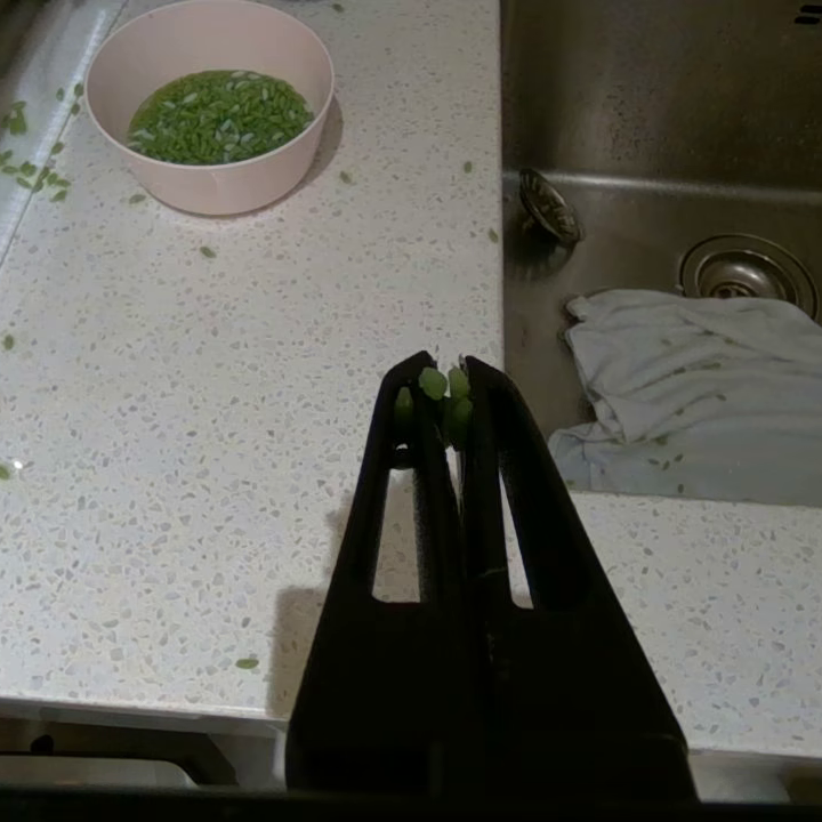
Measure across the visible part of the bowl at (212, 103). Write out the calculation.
Physical size ~ 12.2 cm
Endpoints: (92, 66), (318, 137)
Size in pixels = sqrt((318 - 92)**2 + (137 - 66)**2) = 237 px
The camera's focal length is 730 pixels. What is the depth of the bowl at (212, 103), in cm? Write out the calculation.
Distance = focal length * physical size / size in pixels = 730 * 12.2 / 237 = 37.6 cm
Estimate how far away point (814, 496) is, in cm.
54.8
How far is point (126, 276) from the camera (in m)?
0.370
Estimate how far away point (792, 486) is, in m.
0.550
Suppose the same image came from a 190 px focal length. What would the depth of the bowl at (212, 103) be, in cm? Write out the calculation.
Distance = focal length * physical size / size in pixels = 190 * 12.2 / 237 = 9.8 cm
